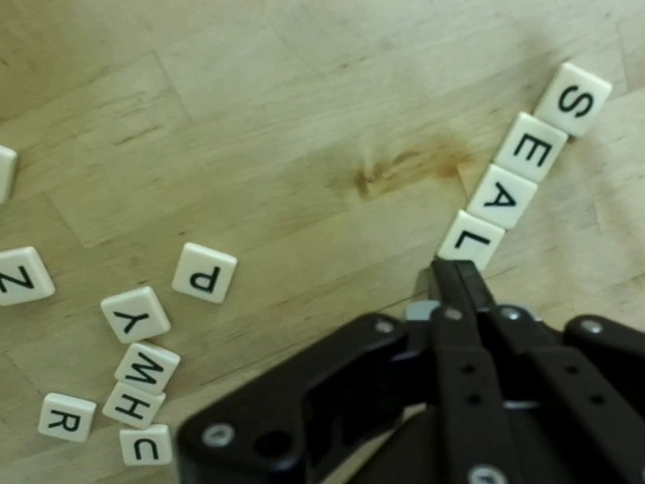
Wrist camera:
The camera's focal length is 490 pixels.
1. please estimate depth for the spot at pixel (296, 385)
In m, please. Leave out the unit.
0.099
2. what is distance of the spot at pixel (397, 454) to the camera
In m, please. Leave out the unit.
0.083
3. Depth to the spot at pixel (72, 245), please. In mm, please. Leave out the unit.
178
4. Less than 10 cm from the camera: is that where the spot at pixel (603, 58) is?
no
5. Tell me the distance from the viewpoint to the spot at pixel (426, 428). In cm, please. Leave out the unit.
8.7
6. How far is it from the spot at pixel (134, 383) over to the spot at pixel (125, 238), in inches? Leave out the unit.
2.3
